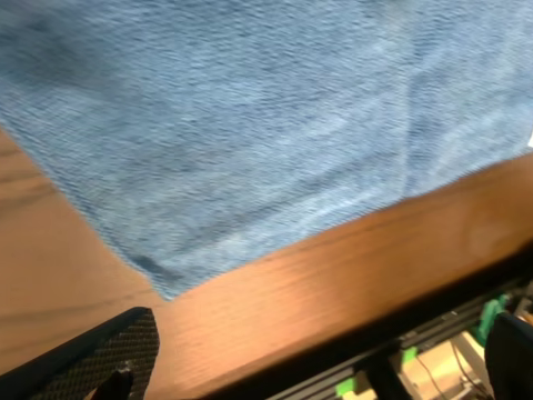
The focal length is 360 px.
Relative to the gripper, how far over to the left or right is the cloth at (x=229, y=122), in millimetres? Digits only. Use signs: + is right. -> -35
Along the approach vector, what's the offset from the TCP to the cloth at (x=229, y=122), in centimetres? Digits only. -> 7.1
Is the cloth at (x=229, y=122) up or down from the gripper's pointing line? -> up
